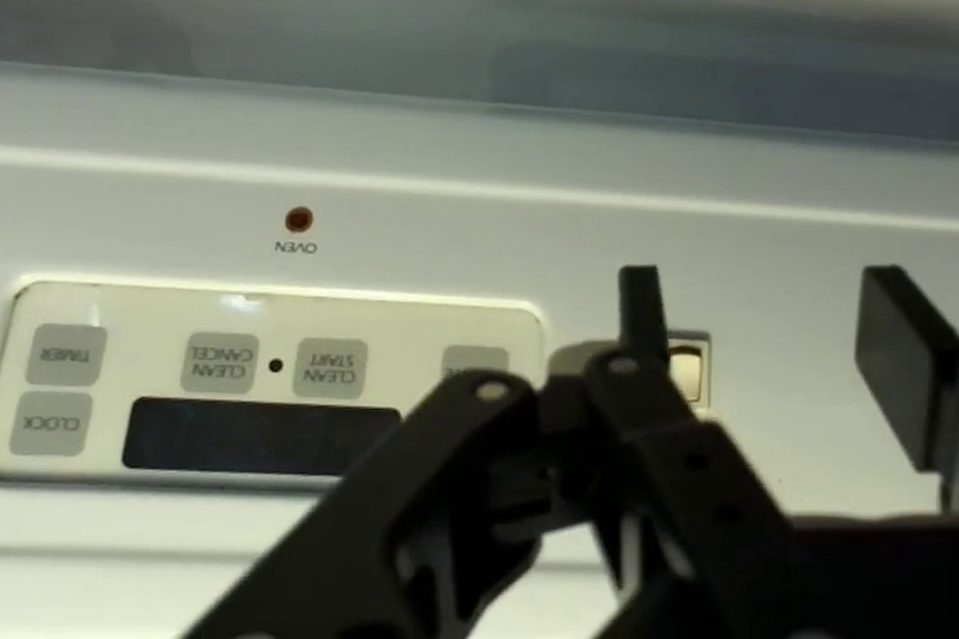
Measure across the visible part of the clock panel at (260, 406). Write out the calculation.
True size ≈ 5.2 cm
Edges: (257, 485), (266, 292)
Size in the image = √((266 - 257)² + (485 - 292)²) = 193 px
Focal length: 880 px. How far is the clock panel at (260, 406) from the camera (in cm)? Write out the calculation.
Distance from the camera = focal length · true size / size in the image = 880 · 5.2 / 193 = 23.7 cm
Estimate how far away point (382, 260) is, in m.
0.253
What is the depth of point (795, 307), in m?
0.265
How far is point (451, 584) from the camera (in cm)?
10.0
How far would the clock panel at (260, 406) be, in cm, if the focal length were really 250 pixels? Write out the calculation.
Distance from the camera = focal length · true size / size in the image = 250 · 5.2 / 193 = 6.7 cm
